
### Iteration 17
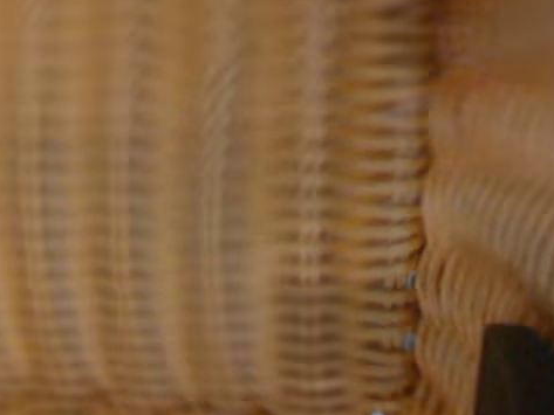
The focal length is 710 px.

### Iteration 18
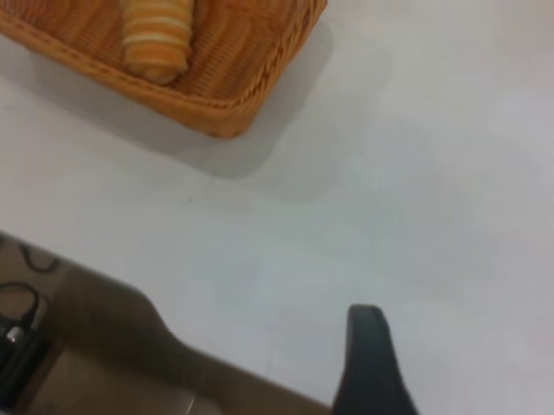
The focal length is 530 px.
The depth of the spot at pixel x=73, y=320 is 1294 mm.
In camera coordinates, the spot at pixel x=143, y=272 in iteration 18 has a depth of 422 mm.
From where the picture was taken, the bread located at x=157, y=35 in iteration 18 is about 439 mm away.
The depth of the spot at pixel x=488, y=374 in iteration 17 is 120 mm.
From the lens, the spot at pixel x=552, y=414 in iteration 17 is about 95 mm away.
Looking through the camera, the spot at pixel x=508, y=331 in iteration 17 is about 121 mm away.
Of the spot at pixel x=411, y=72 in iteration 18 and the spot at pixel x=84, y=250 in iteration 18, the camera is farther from the spot at pixel x=411, y=72 in iteration 18.
